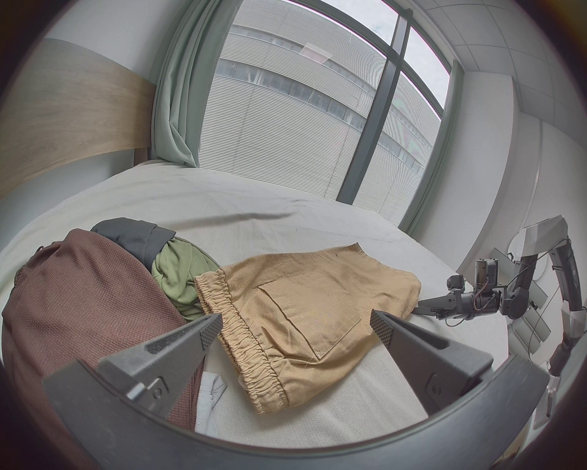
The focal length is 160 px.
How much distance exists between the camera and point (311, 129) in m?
1.06

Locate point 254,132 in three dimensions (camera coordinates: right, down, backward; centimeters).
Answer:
(-26.0, -69.8, -95.0)

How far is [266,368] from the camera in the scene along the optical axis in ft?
0.38

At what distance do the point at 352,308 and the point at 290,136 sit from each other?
1.18m

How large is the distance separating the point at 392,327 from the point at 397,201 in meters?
2.01

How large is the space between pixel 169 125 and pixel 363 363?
118.9 centimetres

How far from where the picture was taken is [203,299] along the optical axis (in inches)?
5.54

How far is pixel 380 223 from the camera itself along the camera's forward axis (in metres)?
1.08

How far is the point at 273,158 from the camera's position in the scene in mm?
1085

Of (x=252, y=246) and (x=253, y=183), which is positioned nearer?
(x=252, y=246)

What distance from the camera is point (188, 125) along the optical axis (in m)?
0.71

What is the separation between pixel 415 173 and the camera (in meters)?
1.51

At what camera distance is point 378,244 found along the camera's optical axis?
0.64m

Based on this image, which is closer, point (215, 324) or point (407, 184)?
point (215, 324)

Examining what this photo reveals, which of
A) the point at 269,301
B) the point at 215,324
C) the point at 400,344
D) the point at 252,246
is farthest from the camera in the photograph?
the point at 252,246

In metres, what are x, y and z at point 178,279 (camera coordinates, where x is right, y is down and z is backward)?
(-0.146, 0.057, -0.171)

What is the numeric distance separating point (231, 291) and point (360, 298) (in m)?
0.23

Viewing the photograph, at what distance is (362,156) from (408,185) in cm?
83.2

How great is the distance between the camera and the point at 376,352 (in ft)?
0.62

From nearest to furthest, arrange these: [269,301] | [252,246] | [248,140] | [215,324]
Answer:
1. [215,324]
2. [269,301]
3. [252,246]
4. [248,140]

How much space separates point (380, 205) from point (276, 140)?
4.126ft

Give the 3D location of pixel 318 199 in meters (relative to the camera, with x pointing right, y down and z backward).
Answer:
(0.183, -0.254, -1.096)

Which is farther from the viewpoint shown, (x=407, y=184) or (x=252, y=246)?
(x=407, y=184)
